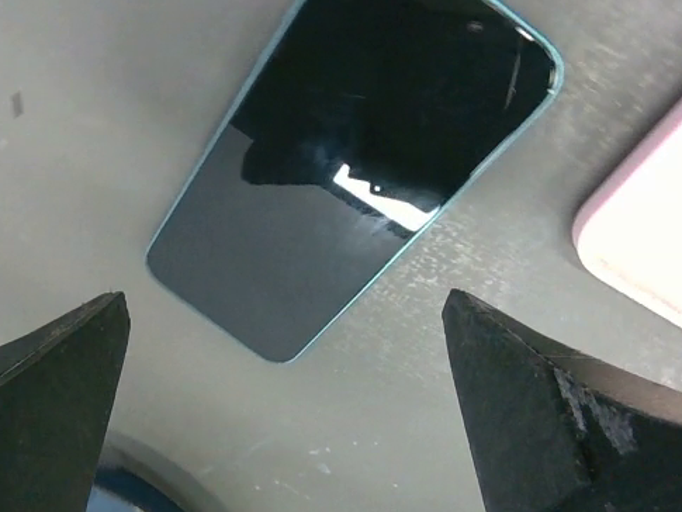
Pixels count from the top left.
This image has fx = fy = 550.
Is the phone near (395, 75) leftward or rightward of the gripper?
For the phone near (395, 75), it's right.
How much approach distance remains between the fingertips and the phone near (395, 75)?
2.1 in in the pointing direction.
